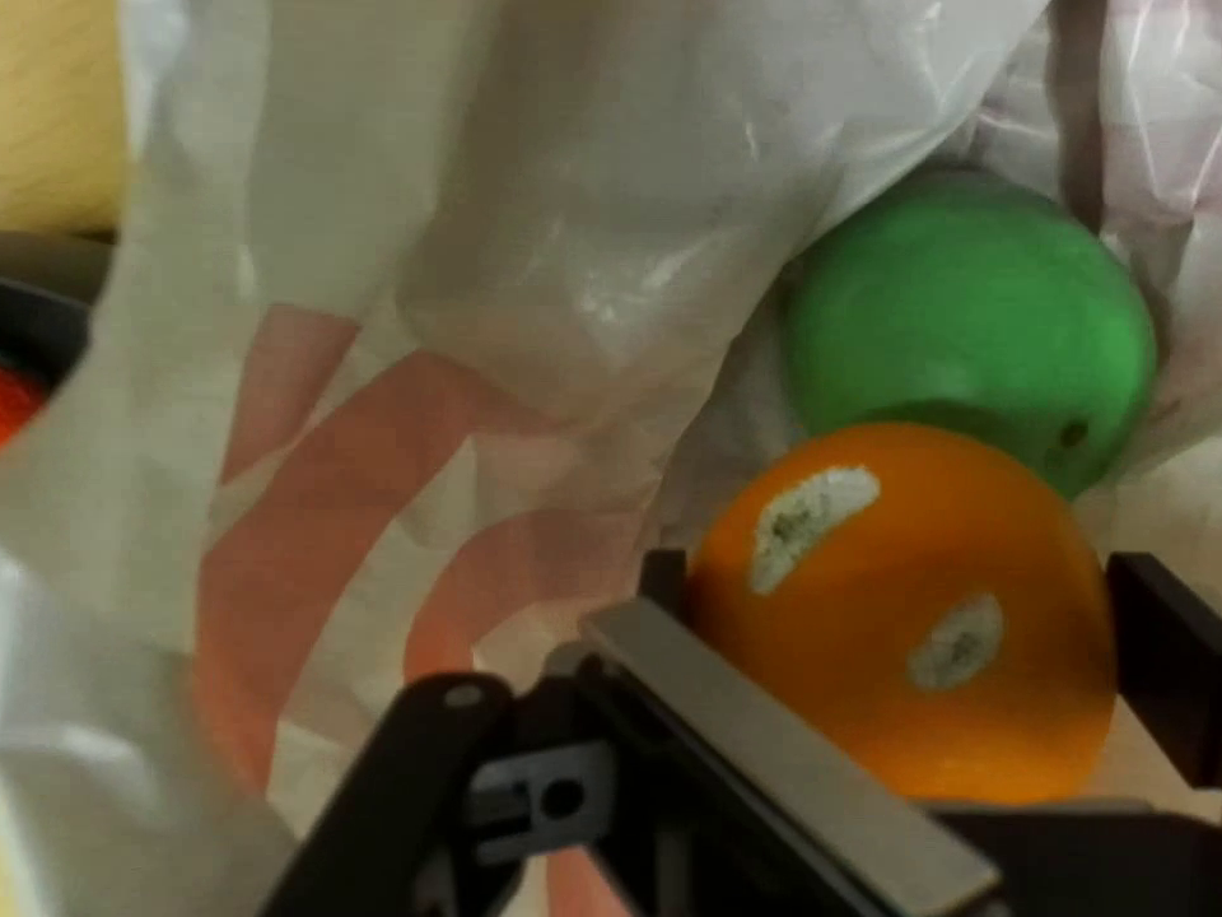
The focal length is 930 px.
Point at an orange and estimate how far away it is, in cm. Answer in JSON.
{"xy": [892, 606], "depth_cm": 13.7}
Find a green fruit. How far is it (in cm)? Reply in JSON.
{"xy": [964, 319], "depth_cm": 18.3}
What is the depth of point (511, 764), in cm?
10.8
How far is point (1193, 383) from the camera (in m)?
0.229
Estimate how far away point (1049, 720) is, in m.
0.140
